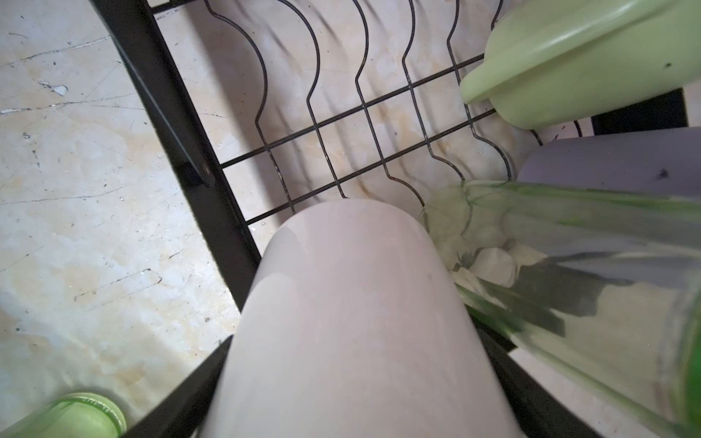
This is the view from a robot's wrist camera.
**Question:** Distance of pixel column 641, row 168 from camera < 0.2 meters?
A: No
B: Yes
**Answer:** B: Yes

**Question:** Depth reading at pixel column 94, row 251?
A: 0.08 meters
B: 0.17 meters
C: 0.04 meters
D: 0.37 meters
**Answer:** B: 0.17 meters

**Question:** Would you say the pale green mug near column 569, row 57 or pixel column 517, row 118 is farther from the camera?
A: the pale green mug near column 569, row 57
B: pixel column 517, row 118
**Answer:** B: pixel column 517, row 118

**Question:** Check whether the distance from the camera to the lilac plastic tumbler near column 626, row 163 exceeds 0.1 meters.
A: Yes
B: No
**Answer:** A: Yes

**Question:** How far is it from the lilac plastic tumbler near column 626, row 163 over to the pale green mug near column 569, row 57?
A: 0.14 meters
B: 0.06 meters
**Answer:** B: 0.06 meters

